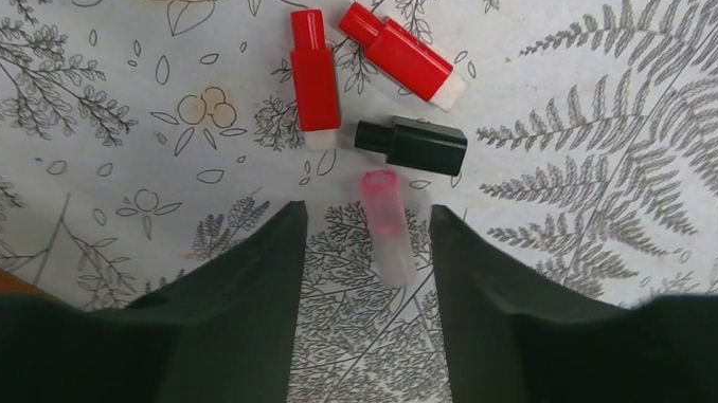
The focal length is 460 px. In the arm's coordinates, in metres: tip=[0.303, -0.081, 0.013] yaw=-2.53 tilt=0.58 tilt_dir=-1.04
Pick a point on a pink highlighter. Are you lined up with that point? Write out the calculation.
Pink highlighter: pixel (382, 199)
Spot straight below the gripper: (369, 206)
Error right in the image ≈ 0.005 m
Error up in the image ≈ 0.003 m
Image right, in the arm's axes = (cos(yaw), sin(yaw)) = (cos(-2.53), sin(-2.53)) = (-0.819, -0.574)
Image up, in the arm's axes = (-sin(yaw), cos(yaw)) = (0.574, -0.819)
Move = error right × image right + error up × image up = 0.005 × (-0.819, -0.574) + 0.003 × (0.574, -0.819) = (-0.002, -0.005) m
Goal = tip + move = (0.303, -0.081) + (-0.002, -0.005) = (0.301, -0.086) m
Length of the move = √((-0.002)² + (-0.005)²) = 0.005 m
Lined up (within 0.02 m)? 0.005 < 0.02, so yes
